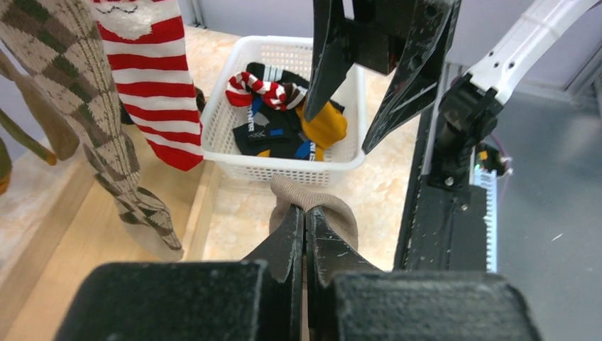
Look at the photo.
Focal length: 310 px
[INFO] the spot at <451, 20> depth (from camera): 19 centimeters
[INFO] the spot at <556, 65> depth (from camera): 69 centimeters
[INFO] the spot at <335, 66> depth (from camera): 27 centimeters
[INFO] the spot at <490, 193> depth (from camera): 53 centimeters
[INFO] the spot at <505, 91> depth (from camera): 45 centimeters
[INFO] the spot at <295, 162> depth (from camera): 44 centimeters
